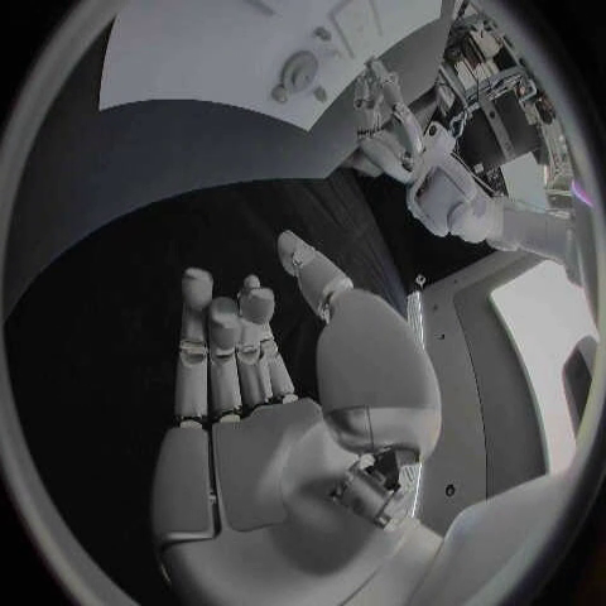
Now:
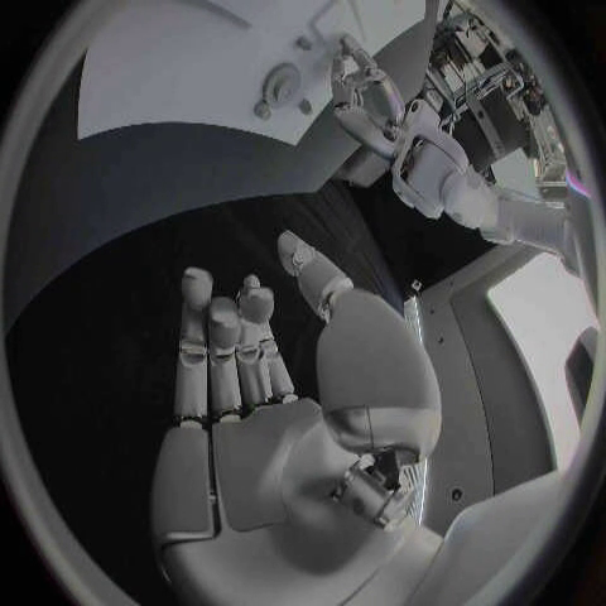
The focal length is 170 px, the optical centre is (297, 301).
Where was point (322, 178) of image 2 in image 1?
[332, 165]
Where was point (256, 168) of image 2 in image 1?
[269, 151]
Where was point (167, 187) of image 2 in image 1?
[182, 165]
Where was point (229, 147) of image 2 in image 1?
[244, 128]
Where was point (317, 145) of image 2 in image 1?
[329, 132]
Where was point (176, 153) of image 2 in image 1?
[193, 131]
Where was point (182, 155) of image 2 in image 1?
[199, 134]
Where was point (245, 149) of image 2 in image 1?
[260, 132]
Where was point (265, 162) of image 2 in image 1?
[278, 145]
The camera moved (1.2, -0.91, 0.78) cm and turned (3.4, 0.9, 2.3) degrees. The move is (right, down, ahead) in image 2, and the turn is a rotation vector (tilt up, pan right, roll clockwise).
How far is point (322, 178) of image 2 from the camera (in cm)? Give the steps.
Match in image 1: (332, 165)
Lens distortion: too large to triangulate
Depth by eye ≈ 69.7 cm
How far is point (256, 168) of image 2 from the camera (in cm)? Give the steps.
Match in image 1: (269, 151)
Lens distortion: too large to triangulate
Depth by eye ≈ 32.7 cm
